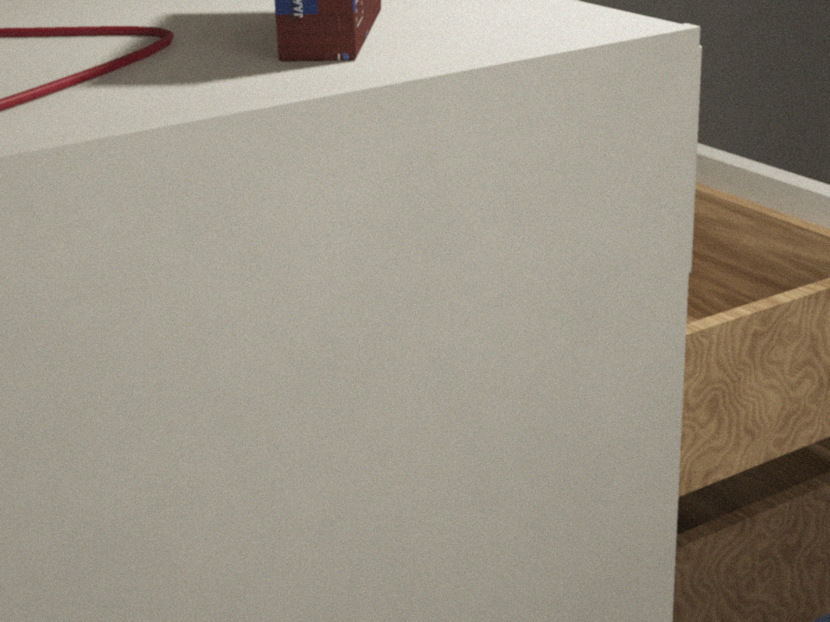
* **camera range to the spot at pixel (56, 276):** 38.9 centimeters.
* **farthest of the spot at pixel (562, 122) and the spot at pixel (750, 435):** The spot at pixel (750, 435).
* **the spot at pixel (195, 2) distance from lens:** 56.8 centimeters.
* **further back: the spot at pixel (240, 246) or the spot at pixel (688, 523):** The spot at pixel (688, 523).
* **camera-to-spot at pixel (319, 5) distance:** 45.4 centimeters.
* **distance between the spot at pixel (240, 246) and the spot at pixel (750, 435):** 27.6 centimeters.
